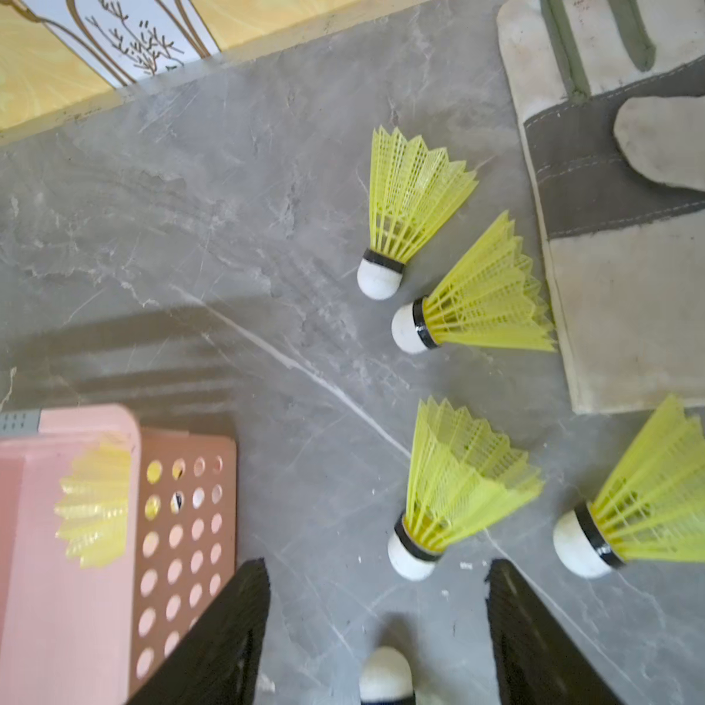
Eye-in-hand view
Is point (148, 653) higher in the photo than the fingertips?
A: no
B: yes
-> A: no
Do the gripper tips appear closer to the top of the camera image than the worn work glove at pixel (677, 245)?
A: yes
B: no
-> B: no
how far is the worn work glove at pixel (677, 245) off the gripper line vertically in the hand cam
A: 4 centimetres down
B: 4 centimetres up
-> B: 4 centimetres up
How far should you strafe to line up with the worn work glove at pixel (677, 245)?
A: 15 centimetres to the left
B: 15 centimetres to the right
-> B: 15 centimetres to the right
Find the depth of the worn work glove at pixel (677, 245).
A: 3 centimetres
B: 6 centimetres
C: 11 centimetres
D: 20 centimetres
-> D: 20 centimetres
